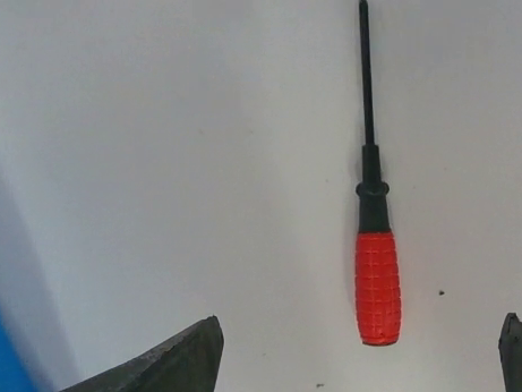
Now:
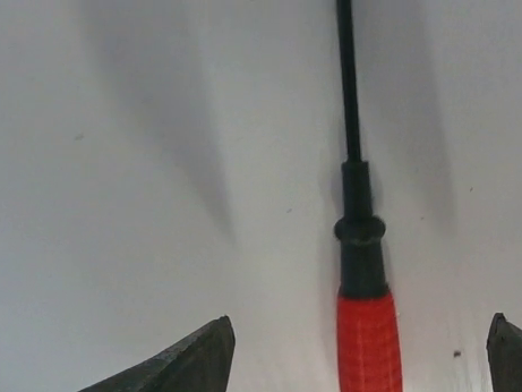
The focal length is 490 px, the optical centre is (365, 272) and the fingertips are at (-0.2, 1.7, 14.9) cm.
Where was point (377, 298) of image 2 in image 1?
[383, 232]
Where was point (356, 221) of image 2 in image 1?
[370, 180]
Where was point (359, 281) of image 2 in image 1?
[371, 220]
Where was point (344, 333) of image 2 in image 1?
[359, 259]
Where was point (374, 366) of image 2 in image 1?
[380, 282]
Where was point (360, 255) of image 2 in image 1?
[372, 202]
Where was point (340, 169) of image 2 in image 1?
[360, 150]
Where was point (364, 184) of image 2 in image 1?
[376, 157]
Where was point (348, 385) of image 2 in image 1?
[360, 300]
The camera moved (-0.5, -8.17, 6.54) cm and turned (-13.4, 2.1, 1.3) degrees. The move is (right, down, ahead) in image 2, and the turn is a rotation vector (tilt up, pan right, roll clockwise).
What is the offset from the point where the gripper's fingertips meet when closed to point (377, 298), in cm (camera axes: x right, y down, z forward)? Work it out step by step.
Match in image 1: (383, 232)
Lens distortion: small
With the camera's turn undone = (383, 232) rotated by (13.4, -2.1, -1.3) degrees = (363, 112)
Disparity in y = 112 - 298 = -186 px
Pixels from centre = 112 - 272 = -160 px
Depth = (focal length * move down - pixels from centre * move ahead) / disparity = (490 * (-8.17) - (-160) * 6.54) / (-186) = (-4003.3 - (-1046.4)) / (-186) = -2956.9 / (-186) = 15.9 cm
Right of the camera = (x - centre x) * depth / focal length = (377 - 365) * 15.9 / 490 = 0.4 cm
Down from the camera = (y - centre y) * depth / focal length = (298 - 272) * 15.9 / 490 = 0.8 cm
Offset = (right, down, depth) - fingertips = (0.4, 0.8, 15.9) - (-0.2, 1.7, 14.9) = (0.6, -0.9, 1.0) cm
Would the fingertips close on that exact spot? maybe
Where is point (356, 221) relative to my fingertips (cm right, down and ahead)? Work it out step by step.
Match in image 1: (370, 180)
Lens distortion: small
With the camera's turn undone = (370, 180) rotated by (13.4, -2.1, -1.3) degrees = (348, 54)
Disparity in y = 54 - 221 = -167 px
Pixels from centre = 54 - 272 = -218 px
Depth = (focal length * move down - pixels from centre * move ahead) / disparity = (490 * (-8.17) - (-218) * 6.54) / (-167) = (-4003.3 - (-1425.72)) / (-167) = -2577.58 / (-167) = 15.4 cm
Right of the camera = (x - centre x) * depth / focal length = (356 - 365) * 15.4 / 490 = -0.3 cm
Down from the camera = (y - centre y) * depth / focal length = (221 - 272) * 15.4 / 490 = -1.6 cm
Offset = (right, down, depth) - fingertips = (-0.3, -1.6, 15.4) - (-0.2, 1.7, 14.9) = (-0.1, -3.3, 0.5) cm
Would the fingertips close on that exact spot? no
